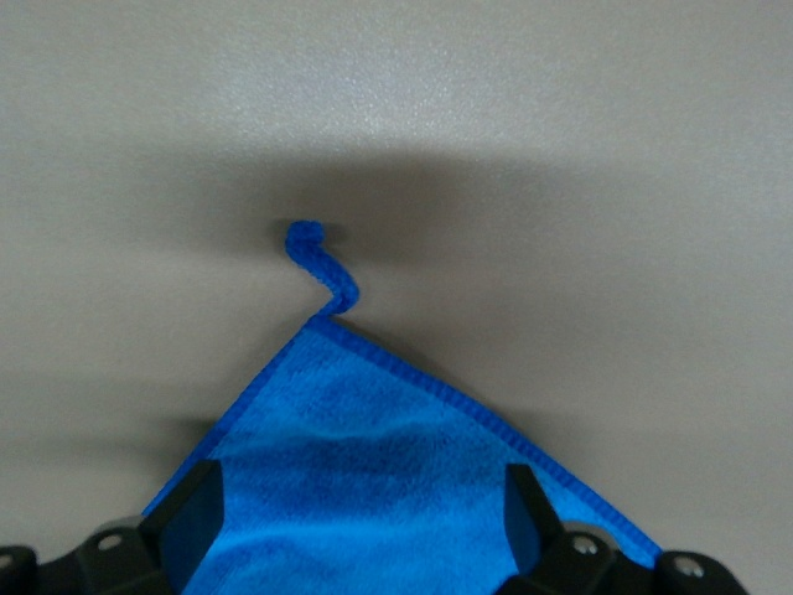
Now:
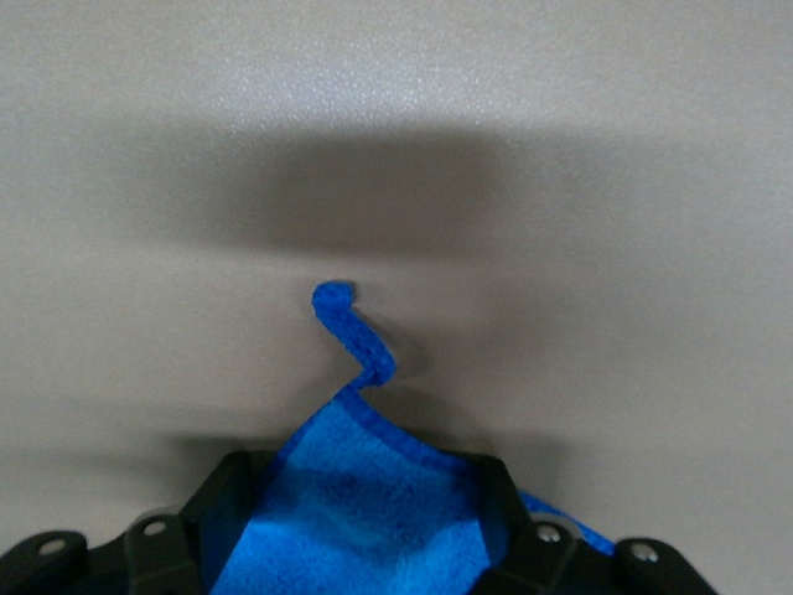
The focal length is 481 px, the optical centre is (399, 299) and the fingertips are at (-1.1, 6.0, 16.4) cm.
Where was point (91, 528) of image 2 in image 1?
[82, 513]
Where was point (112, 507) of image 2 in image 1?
[106, 489]
